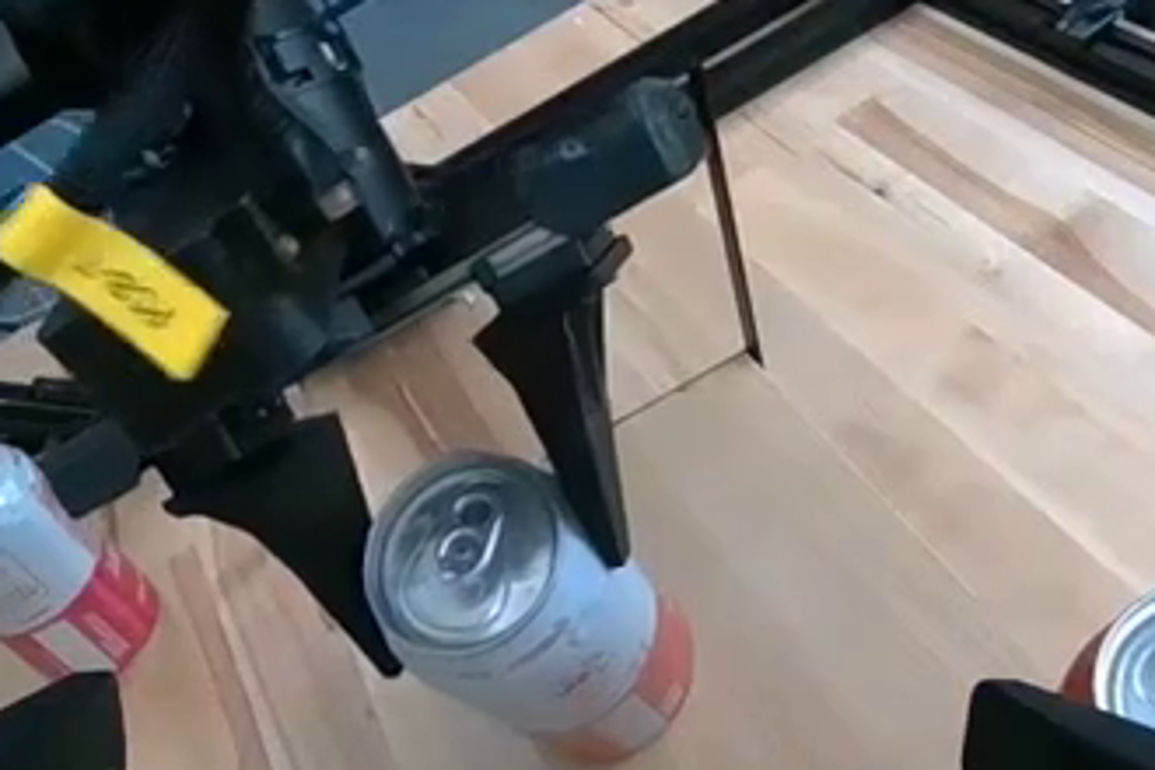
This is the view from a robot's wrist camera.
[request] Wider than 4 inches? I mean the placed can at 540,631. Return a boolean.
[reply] False
